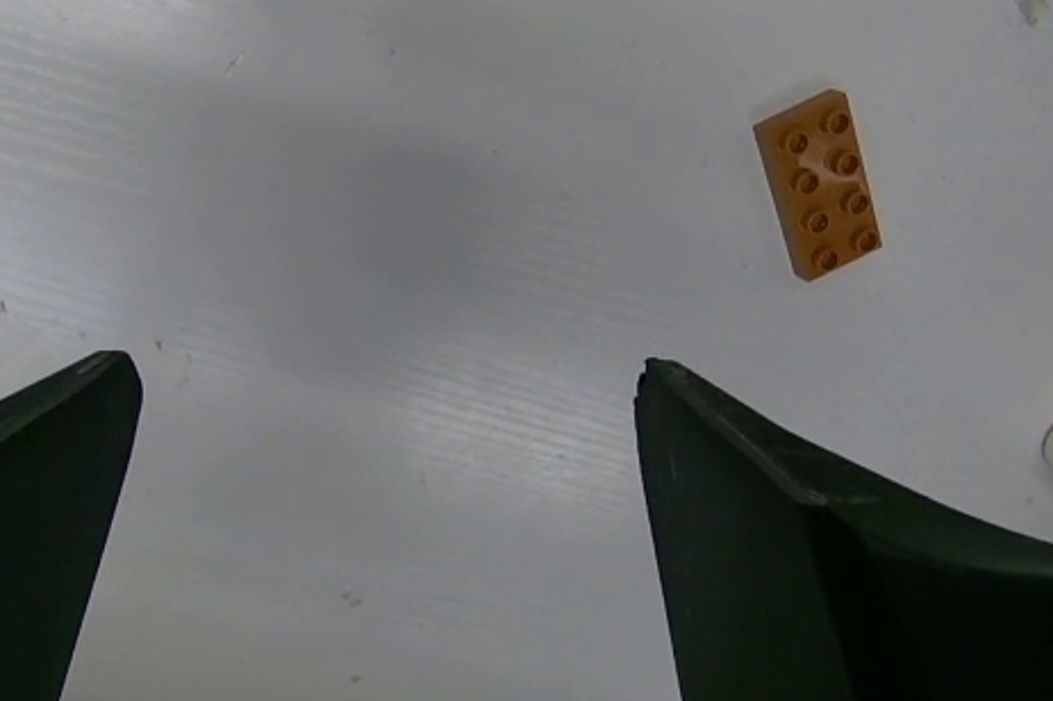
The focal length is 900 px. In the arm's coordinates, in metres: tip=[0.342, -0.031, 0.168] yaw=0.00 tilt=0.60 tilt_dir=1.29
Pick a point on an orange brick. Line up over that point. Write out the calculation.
Orange brick: at (819, 185)
Going straight down, the gripper lands at: (305, 187)
Error right in the picture ≈ 0.180 m
Error up in the picture ≈ -0.002 m
Picture right, in the arm's axes = (cos(yaw), sin(yaw)) = (cos(0.00), sin(0.00)) = (1.000, 0.000)
Picture up, in the arm's axes = (-sin(yaw), cos(yaw)) = (0.000, 1.000)
Move = error right * picture right + error up * picture up = 0.180 * (1.000, 0.000) + (-0.002) * (0.000, 1.000) = (0.180, -0.002) m
New position = tip + move = (0.342, -0.031) + (0.180, -0.002) = (0.522, -0.033) m
Distance to move = sqrt(0.180^2 + (-0.002)^2) = 0.180 m
Lined up before moving (within 0.02 m)? 0.180 >= 0.02, so no
